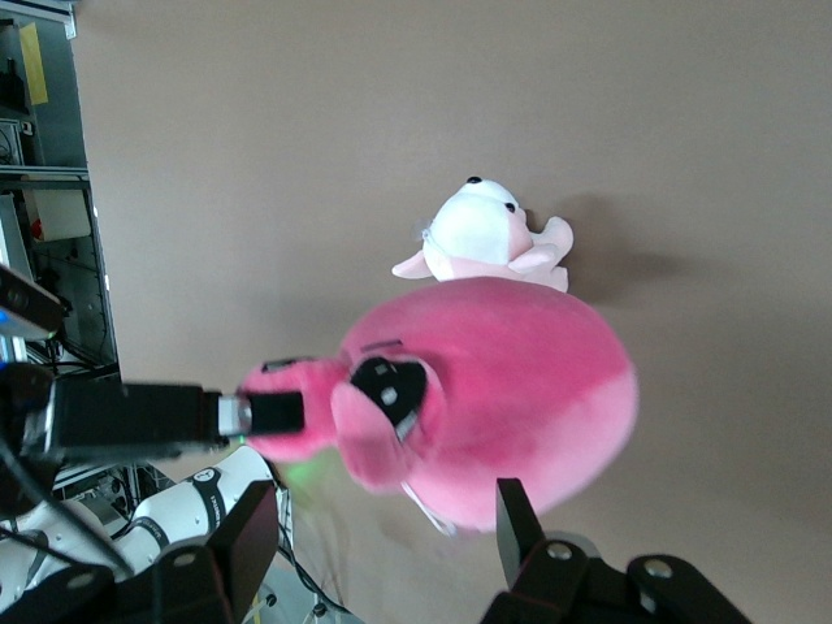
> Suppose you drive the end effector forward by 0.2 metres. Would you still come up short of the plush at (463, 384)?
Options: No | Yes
No
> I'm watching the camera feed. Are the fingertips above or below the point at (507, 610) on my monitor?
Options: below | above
above
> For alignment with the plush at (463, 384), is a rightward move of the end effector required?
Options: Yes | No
Yes
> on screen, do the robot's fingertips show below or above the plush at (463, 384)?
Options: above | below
below
